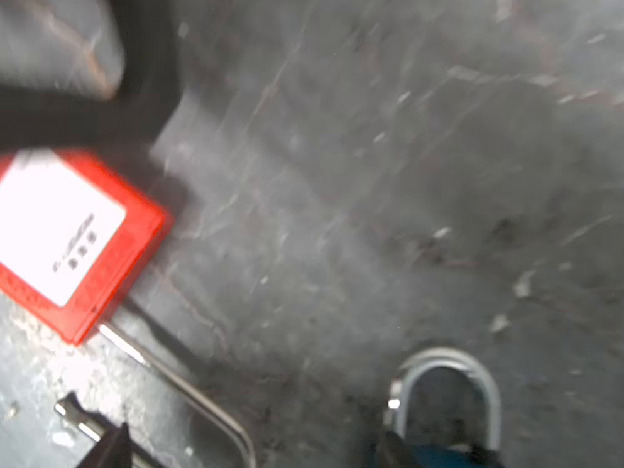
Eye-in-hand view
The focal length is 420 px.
The depth of the tabletop at <525, 157> is 14.2 cm.
The direct distance between the tabletop at <525, 157> and the shackle at <200, 459> works out to 13.0 cm.
As far as I can tell, the shackle at <200, 459> is 12.3 cm from the camera.
The distance separating the point at <167, 234> and the point at <270, 191> is roughly 3.3 cm.
